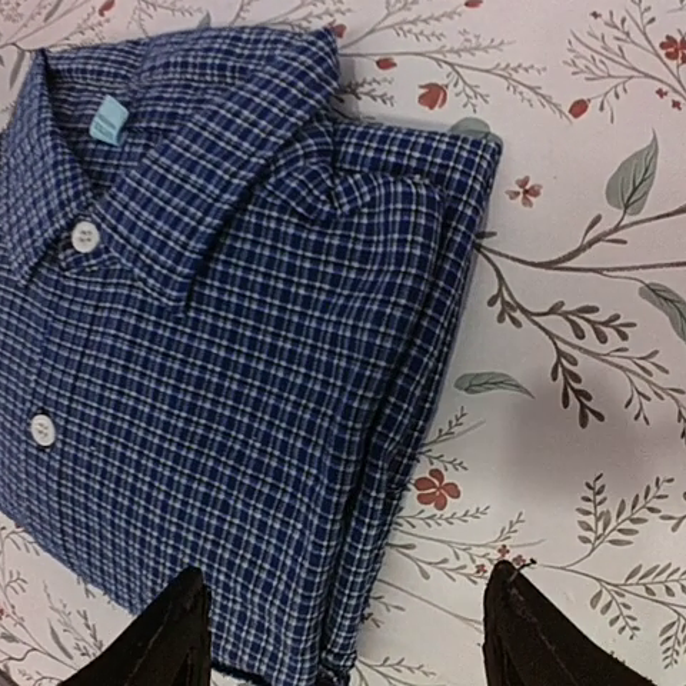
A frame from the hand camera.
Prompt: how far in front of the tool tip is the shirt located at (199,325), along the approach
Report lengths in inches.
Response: Looks like 3.2 in.

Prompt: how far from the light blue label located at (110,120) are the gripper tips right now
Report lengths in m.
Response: Around 0.178 m, I'd say.

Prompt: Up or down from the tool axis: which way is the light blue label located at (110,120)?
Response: You'd move up.

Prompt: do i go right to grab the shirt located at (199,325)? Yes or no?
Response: no

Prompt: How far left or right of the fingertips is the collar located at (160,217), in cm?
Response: About 6.0 cm left.

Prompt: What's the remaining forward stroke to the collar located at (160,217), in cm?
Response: About 9.2 cm, forward only.

